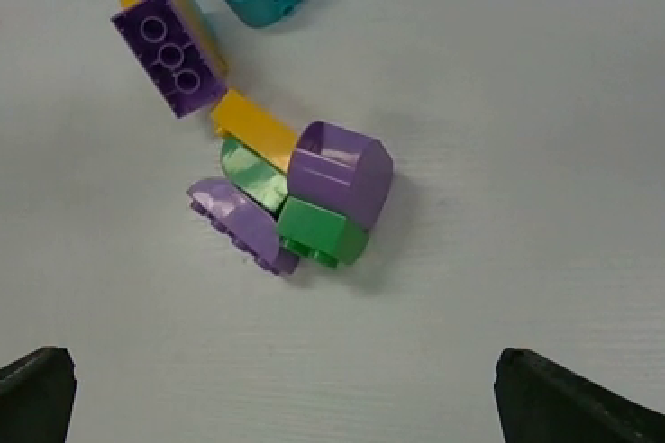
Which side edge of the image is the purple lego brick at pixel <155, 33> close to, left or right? left
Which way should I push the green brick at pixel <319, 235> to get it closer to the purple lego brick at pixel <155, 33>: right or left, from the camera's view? left
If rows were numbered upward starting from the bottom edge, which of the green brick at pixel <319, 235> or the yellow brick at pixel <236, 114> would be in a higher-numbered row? the yellow brick
